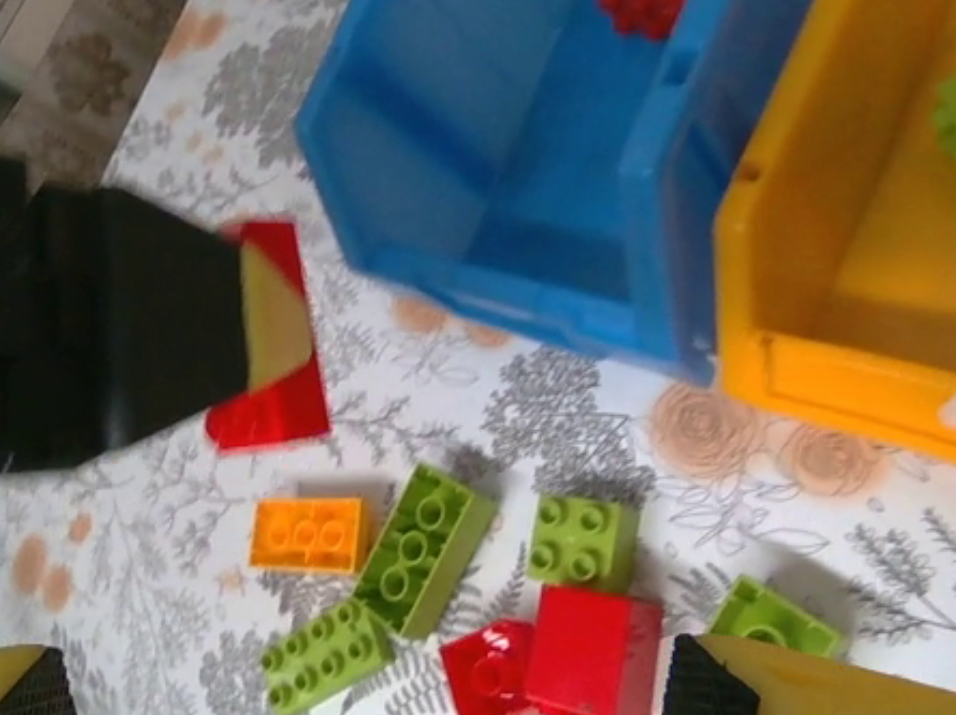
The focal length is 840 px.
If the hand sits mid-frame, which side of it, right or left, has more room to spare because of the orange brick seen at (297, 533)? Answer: right
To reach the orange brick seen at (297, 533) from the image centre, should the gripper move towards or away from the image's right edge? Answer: away from
